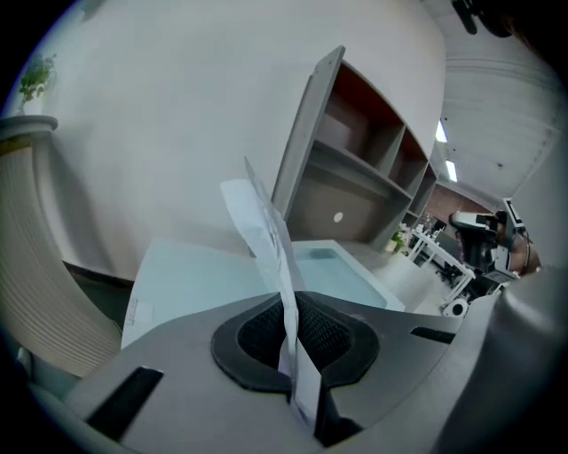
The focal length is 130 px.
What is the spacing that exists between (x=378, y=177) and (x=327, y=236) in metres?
0.338

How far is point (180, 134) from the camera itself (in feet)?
0.847

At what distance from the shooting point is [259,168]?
14.98 inches

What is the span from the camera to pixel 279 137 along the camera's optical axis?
13.70 inches

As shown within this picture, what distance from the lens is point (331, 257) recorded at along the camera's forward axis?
43.3cm

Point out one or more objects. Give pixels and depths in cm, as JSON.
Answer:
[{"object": "pale blue box", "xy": [341, 265], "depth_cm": 40.8}]

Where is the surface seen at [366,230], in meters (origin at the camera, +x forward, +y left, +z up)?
(0.719, -0.463, -0.025)

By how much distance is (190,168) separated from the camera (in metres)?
0.312

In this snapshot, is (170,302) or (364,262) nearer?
(170,302)

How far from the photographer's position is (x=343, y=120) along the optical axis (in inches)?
14.61

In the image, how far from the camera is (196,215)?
1.260ft

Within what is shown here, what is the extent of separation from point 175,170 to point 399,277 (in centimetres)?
95.6

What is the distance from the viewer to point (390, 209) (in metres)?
0.616

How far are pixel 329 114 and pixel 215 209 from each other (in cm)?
48.3

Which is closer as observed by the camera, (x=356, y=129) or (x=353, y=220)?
(x=356, y=129)

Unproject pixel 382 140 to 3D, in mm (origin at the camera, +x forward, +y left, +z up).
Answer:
(379, -347, 315)

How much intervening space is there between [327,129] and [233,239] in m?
0.506

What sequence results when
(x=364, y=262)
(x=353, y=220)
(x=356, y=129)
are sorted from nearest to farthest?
(x=356, y=129) < (x=364, y=262) < (x=353, y=220)
